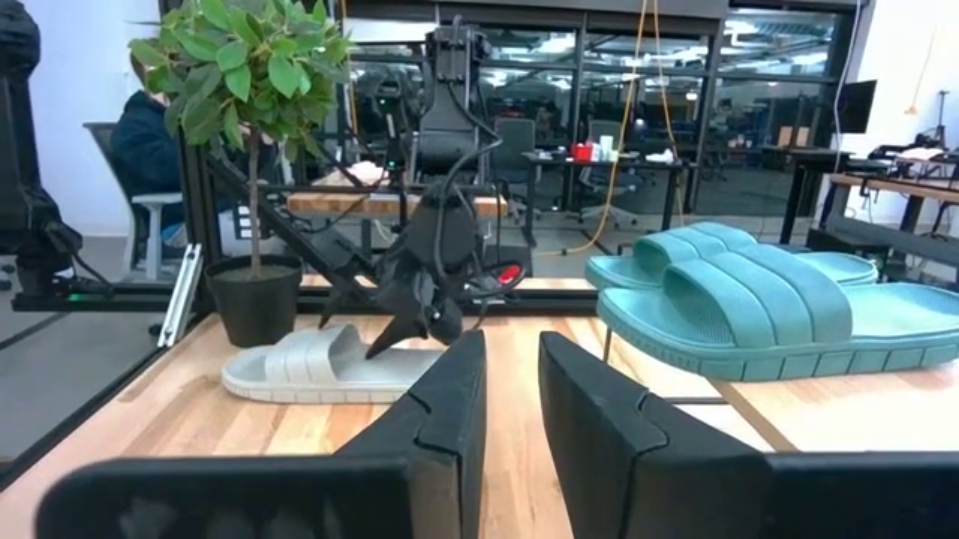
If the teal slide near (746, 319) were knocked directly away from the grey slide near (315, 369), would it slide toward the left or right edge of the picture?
Right.
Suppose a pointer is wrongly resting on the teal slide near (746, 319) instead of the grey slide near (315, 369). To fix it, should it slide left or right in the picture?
Left.
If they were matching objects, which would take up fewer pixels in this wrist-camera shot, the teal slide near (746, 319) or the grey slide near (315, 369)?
The grey slide.
